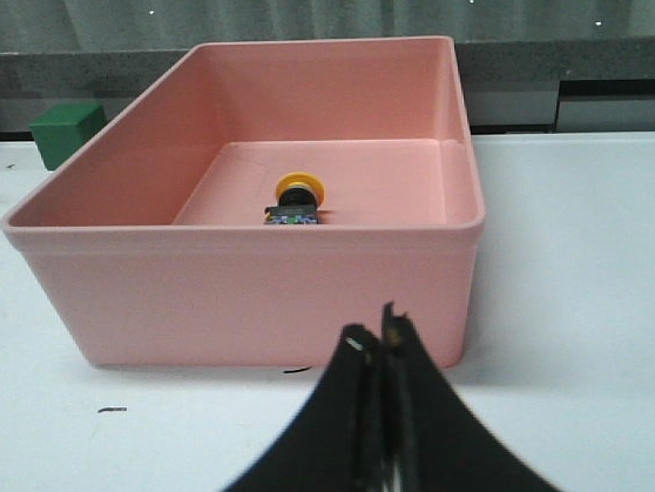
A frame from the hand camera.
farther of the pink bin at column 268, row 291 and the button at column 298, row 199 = button
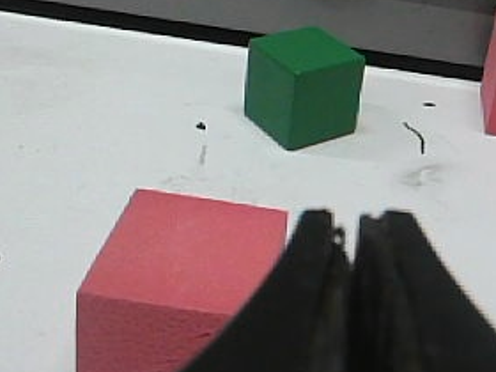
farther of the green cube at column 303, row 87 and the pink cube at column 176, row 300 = green cube
